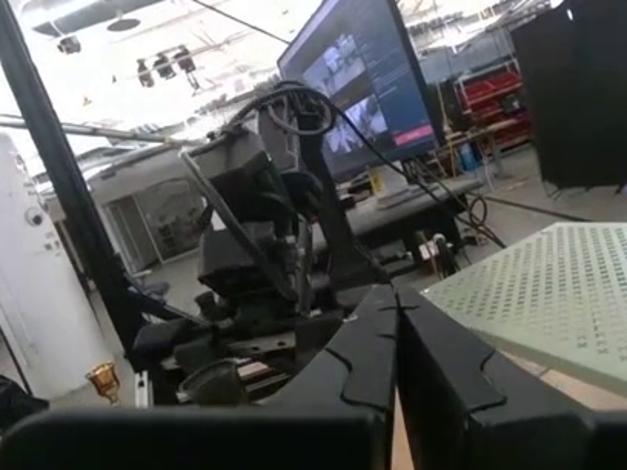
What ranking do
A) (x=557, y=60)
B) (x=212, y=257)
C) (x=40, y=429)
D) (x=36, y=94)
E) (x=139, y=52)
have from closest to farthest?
(x=40, y=429) < (x=212, y=257) < (x=36, y=94) < (x=557, y=60) < (x=139, y=52)

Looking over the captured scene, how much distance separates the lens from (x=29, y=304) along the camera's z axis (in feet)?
12.150

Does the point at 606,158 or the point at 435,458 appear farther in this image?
the point at 606,158

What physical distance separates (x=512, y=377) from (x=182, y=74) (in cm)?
513.9

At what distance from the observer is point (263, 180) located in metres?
0.378

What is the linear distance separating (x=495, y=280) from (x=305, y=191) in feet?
0.678

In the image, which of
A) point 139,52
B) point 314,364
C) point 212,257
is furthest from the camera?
point 139,52

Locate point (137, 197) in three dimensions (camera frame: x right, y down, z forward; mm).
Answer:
(-1675, -364, 4881)

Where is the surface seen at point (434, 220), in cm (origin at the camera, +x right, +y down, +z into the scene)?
(28.9, -3.5, 117.4)

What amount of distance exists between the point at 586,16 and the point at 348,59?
351.8 cm

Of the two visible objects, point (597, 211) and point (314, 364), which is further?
point (597, 211)

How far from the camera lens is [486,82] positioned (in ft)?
18.146

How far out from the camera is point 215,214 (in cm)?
38.0

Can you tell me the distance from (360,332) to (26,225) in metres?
4.225

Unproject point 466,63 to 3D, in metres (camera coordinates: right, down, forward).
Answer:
(1.722, -1.929, 5.444)

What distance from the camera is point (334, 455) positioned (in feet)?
0.115

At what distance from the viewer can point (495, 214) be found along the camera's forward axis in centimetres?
472.3

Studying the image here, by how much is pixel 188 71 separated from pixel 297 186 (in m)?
4.700

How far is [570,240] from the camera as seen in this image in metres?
0.504

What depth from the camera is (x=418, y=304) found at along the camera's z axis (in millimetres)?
94

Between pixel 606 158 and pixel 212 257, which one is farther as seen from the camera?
pixel 606 158

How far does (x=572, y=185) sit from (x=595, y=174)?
0.344 metres

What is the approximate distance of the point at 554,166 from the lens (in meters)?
4.728
